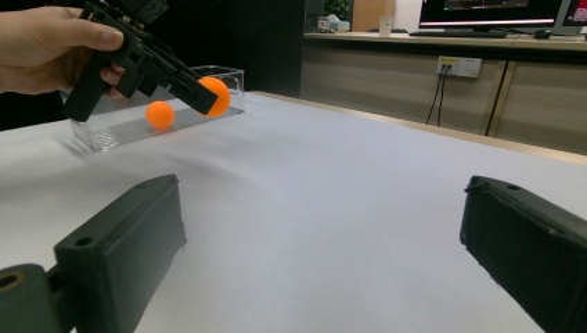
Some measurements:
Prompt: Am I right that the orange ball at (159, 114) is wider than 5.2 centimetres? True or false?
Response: False.

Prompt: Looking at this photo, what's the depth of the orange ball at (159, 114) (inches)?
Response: 16.5 inches or so.

